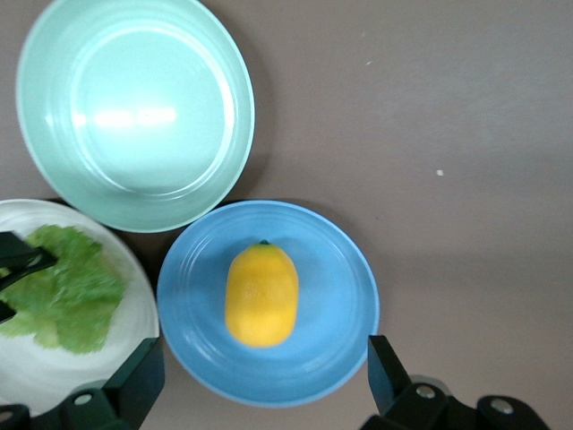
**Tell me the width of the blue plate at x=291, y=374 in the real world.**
~19.7 centimeters

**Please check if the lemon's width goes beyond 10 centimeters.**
nope

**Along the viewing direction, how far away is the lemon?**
~27.1 centimeters

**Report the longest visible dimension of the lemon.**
~8.7 centimeters

